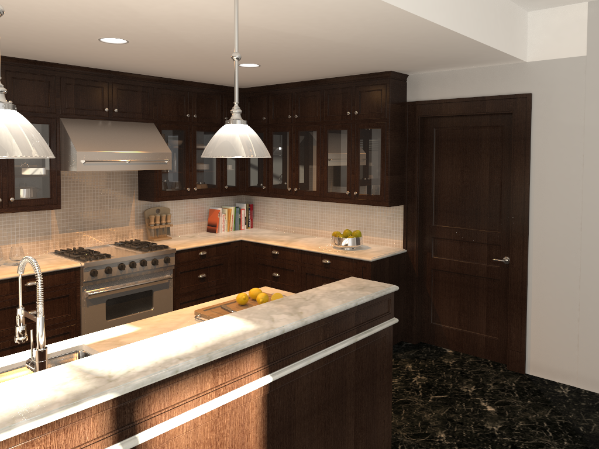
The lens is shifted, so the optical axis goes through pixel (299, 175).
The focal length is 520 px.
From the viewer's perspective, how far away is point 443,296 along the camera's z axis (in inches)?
192

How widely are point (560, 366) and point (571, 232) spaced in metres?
1.08

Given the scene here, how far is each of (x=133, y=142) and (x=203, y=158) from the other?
3.31ft

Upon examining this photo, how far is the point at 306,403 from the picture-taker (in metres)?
2.36

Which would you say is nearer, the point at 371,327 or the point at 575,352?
the point at 371,327

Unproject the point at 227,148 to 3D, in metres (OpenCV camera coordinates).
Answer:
(-0.31, -0.12, 2.20)

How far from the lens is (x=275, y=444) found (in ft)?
7.23

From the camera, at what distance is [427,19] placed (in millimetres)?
2935

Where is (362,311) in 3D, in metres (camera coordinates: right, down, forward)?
(0.33, 0.71, 2.68)

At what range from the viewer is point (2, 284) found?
3.86 metres

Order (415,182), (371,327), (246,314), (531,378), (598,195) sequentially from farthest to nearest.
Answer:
(415,182) → (531,378) → (598,195) → (371,327) → (246,314)

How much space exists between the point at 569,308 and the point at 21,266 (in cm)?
390

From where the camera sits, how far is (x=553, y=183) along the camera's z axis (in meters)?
4.13

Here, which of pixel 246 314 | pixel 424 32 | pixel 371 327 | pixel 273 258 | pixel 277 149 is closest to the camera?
pixel 246 314

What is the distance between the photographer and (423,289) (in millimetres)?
5002

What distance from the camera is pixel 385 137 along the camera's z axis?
4796 mm

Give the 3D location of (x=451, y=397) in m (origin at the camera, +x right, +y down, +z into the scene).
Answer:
(1.14, 1.67, 3.88)

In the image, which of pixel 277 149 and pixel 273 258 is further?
pixel 277 149

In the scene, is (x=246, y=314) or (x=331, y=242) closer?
(x=246, y=314)

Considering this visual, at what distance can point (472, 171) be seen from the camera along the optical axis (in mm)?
4662

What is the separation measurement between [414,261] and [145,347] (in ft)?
11.3

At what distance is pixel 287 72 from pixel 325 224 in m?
1.75

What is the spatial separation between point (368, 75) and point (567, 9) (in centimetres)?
171
